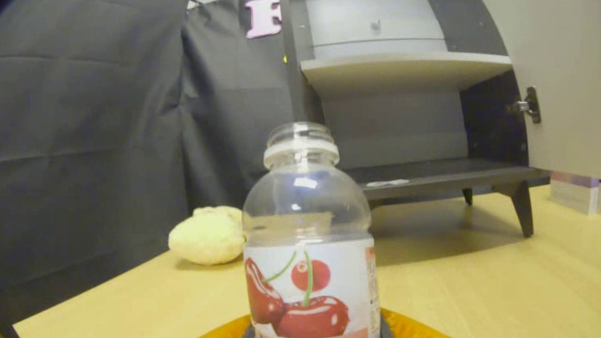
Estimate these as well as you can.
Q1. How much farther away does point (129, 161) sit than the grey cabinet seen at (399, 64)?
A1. 46.1 centimetres

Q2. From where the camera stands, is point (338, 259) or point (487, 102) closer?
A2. point (338, 259)

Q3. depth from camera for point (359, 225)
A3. 10.6 centimetres

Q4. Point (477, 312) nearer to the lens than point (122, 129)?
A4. yes

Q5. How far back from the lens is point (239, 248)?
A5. 41.7 centimetres

